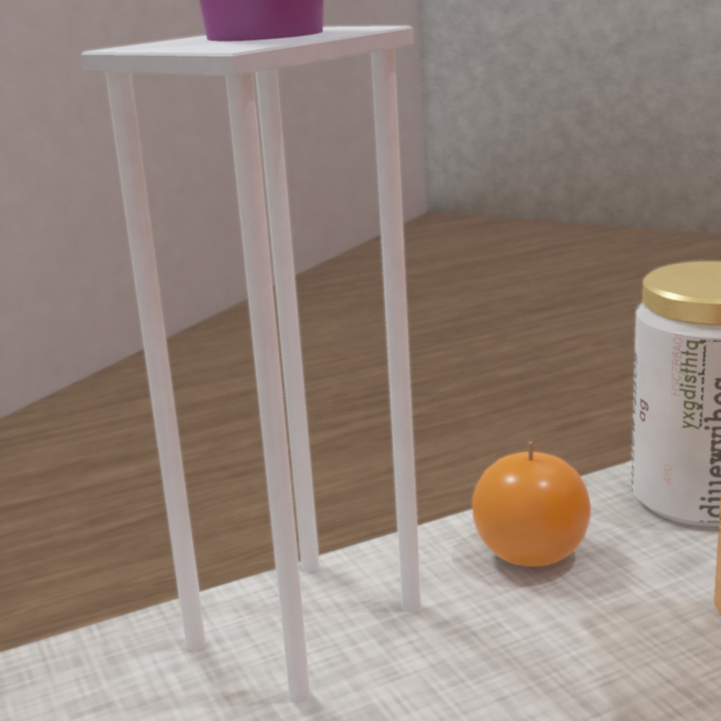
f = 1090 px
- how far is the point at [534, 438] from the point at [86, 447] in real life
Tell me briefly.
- Roughly 3.4 feet.
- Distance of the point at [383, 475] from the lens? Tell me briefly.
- The depth is 7.5 feet.
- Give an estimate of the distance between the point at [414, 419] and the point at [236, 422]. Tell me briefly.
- About 1.4 feet, straight-line.
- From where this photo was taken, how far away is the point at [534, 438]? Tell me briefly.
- 7.9 feet, roughly.
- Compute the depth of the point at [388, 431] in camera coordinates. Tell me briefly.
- It's about 8.2 feet away.
